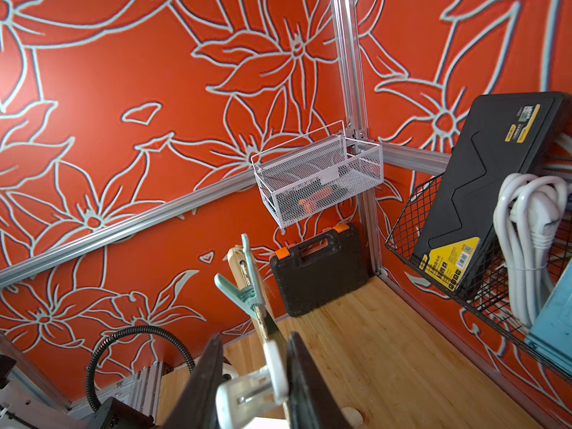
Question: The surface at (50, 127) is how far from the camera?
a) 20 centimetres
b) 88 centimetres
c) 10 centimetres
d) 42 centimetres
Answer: d

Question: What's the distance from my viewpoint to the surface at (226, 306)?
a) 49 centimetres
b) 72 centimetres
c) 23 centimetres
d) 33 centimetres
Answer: b

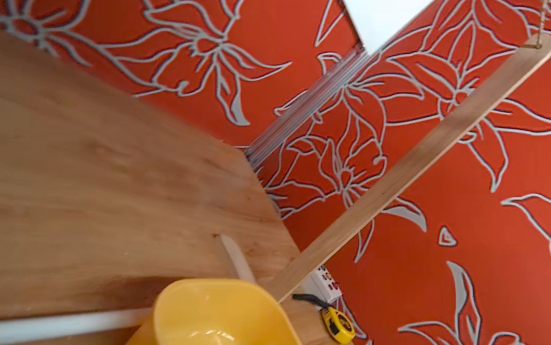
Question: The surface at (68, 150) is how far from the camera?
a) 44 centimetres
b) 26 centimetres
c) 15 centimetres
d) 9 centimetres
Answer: a

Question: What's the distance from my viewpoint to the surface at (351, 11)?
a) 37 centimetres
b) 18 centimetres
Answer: b

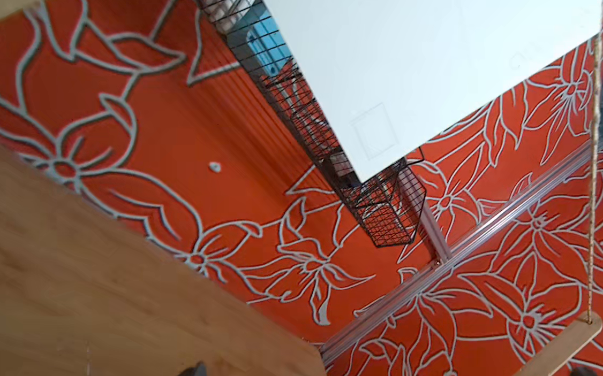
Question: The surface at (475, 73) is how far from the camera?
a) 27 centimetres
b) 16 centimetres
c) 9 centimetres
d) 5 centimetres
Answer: b

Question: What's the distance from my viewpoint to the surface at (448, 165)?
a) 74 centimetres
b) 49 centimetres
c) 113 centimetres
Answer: a

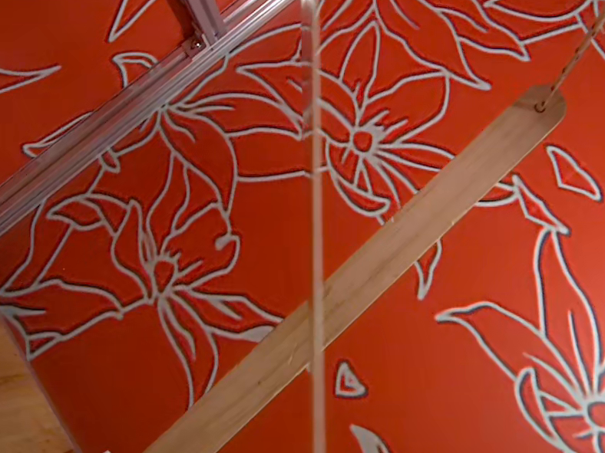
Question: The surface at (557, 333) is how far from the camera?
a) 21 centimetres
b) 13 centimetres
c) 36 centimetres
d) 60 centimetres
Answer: d

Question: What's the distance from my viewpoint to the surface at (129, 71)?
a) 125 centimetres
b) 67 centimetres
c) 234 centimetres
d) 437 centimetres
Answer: b

